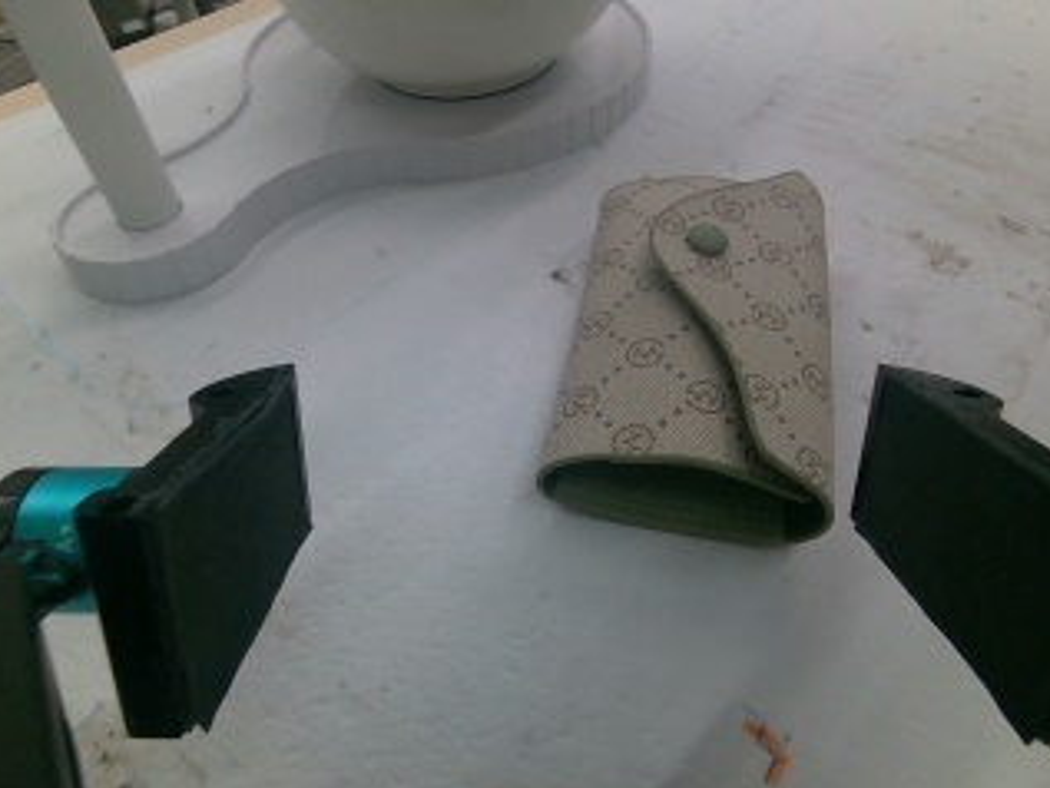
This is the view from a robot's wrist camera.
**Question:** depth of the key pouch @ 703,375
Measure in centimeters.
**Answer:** That's 15.5 cm.

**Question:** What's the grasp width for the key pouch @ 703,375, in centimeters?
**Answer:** Approximately 5.9 cm.

